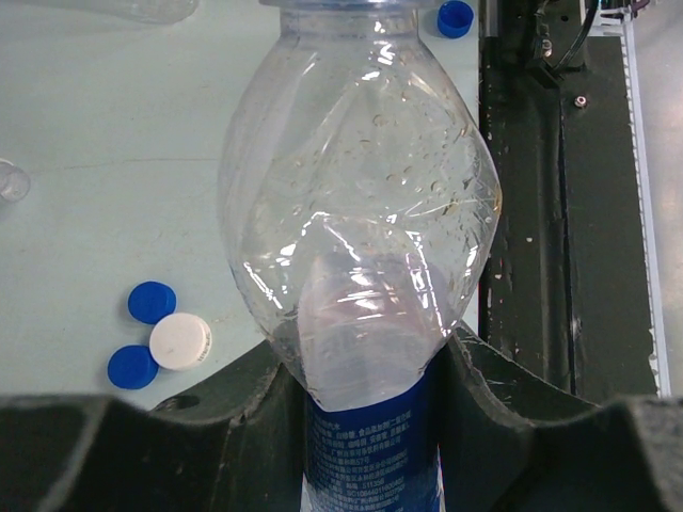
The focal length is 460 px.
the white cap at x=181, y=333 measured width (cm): 4.1
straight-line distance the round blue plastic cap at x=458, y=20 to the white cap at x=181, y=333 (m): 0.340
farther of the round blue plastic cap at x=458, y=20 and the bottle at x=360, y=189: round blue plastic cap
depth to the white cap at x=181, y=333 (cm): 31.8
